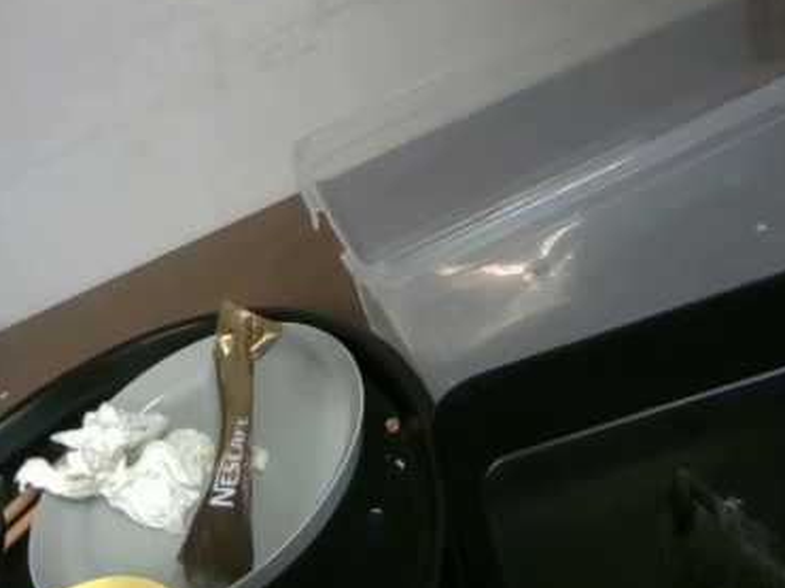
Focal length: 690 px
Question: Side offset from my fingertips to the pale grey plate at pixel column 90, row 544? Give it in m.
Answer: My estimate is 0.121 m to the left.

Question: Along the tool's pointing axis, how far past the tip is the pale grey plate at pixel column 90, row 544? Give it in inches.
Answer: The pale grey plate at pixel column 90, row 544: 7.1 in.

